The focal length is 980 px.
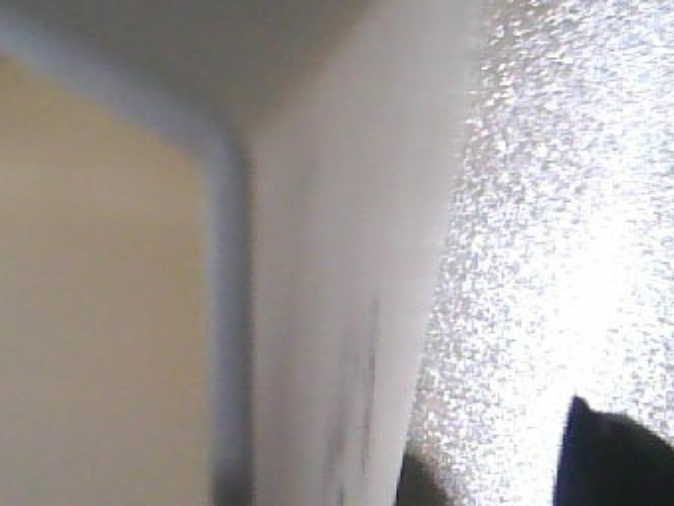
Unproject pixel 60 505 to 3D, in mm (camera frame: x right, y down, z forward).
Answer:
(-79, 72, 278)

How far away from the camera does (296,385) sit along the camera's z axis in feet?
0.298

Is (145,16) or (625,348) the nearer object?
(145,16)

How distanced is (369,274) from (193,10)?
6.4 cm

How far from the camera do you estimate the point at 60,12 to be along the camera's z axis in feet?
0.226

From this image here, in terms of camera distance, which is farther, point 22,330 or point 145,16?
point 22,330

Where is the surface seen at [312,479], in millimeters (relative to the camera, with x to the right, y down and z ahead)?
(-3, 25, 108)

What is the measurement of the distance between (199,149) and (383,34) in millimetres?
41

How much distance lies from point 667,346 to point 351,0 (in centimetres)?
55.1

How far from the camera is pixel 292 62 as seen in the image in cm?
7.5

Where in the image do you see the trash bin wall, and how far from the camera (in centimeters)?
(334,253), 10.0 centimeters

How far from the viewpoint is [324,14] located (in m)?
0.085

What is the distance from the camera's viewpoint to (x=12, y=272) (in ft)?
1.271

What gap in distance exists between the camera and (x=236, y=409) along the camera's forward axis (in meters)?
0.078

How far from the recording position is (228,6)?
0.258 ft

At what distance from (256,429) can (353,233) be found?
0.036 meters

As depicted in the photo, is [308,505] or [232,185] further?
[308,505]

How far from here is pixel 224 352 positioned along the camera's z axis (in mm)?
75
